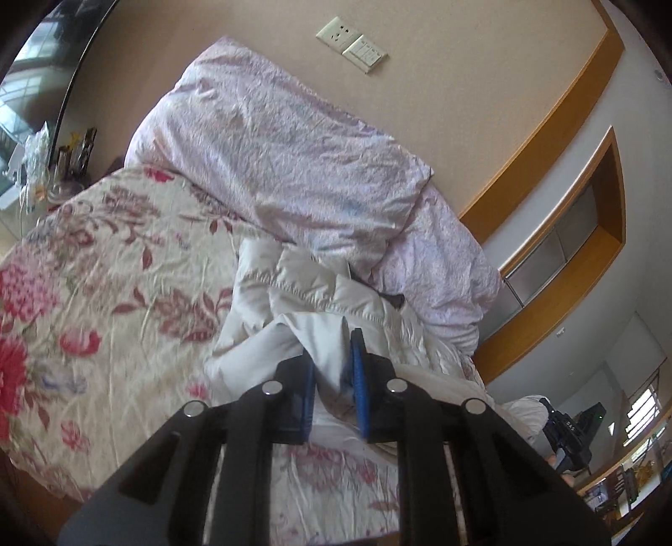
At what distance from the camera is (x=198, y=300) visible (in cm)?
28.3

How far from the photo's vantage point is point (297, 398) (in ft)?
0.241

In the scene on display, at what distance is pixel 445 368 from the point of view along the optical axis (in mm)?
474

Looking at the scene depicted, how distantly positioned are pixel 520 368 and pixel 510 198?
1.552 metres

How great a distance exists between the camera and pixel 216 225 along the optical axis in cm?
40.7

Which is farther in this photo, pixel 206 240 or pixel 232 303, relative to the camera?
pixel 206 240

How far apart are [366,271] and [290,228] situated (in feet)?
0.680

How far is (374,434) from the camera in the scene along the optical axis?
0.063 meters

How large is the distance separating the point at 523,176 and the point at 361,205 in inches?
25.04

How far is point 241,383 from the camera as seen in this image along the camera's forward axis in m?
0.118

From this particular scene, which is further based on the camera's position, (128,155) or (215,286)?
(128,155)

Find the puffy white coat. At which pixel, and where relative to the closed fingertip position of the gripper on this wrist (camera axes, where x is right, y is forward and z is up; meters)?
(336, 303), offset (0.003, 0.245, -0.007)

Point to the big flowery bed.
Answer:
(105, 269)

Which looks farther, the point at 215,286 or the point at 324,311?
the point at 324,311

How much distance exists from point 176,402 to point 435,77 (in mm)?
841

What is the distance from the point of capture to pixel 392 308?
0.452 metres

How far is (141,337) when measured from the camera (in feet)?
0.645

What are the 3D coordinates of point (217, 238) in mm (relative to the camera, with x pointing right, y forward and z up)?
(-192, 389, 58)

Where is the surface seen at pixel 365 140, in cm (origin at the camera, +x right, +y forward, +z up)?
(7.1, 53.2, 30.7)
